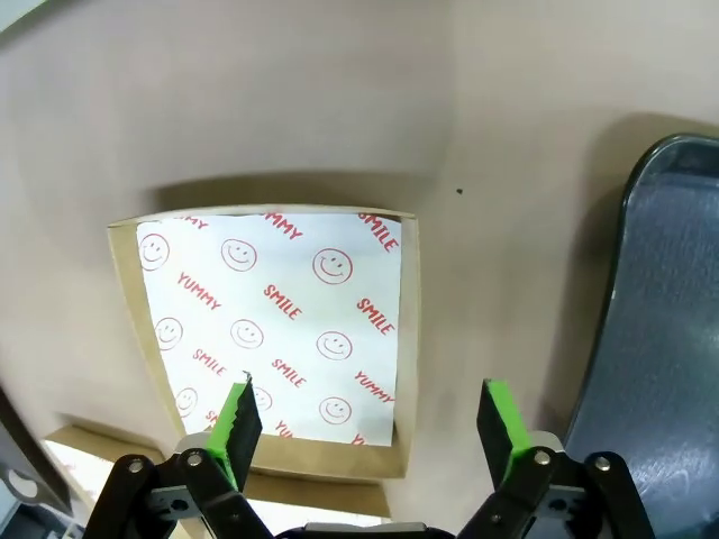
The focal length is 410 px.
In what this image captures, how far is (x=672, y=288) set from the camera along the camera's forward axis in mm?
158

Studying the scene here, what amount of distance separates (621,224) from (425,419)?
146mm

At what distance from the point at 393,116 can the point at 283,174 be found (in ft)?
0.170

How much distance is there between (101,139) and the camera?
0.166m

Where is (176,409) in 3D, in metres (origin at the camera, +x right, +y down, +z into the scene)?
(-0.104, 0.074, 0.206)

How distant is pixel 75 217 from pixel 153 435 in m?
0.170

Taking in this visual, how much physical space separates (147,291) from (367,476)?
0.492 ft

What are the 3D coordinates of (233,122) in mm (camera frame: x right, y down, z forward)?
(-54, -66, 158)

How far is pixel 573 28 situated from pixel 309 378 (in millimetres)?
207

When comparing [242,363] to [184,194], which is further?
[242,363]

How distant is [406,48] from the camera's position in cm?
13.7

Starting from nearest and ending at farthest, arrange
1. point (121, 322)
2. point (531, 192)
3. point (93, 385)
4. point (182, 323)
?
point (531, 192), point (182, 323), point (121, 322), point (93, 385)

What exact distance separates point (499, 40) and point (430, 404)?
0.589 ft

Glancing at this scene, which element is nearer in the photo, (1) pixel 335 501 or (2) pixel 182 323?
(2) pixel 182 323

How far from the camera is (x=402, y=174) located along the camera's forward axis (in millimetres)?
160

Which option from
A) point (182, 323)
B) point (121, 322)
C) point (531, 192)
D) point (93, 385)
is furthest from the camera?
point (93, 385)

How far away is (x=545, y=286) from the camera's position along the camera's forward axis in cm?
17.3

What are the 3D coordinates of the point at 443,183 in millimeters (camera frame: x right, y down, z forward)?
(33, -38, 159)

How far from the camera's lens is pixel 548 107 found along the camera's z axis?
0.139m

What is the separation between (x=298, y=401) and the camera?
21.6 cm

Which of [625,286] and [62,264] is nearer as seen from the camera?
[625,286]

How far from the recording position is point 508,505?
7.4 cm

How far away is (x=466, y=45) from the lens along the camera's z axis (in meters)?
0.134
